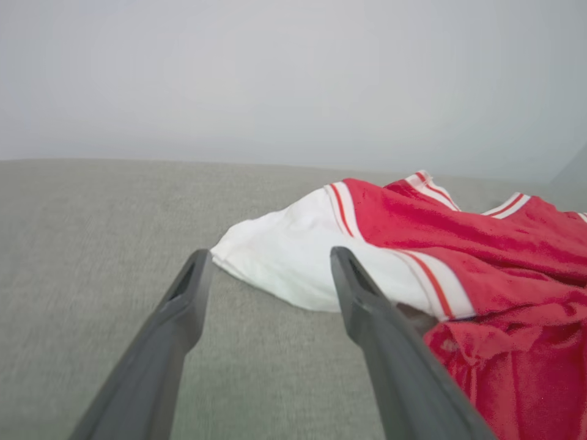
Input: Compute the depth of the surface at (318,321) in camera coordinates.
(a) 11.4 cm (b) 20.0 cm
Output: b
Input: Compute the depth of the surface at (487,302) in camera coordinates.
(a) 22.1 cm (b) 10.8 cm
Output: a
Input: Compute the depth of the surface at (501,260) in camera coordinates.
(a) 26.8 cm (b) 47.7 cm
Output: a
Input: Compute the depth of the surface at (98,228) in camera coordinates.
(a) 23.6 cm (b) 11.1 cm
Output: a
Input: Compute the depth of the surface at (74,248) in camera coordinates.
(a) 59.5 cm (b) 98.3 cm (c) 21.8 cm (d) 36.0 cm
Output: c
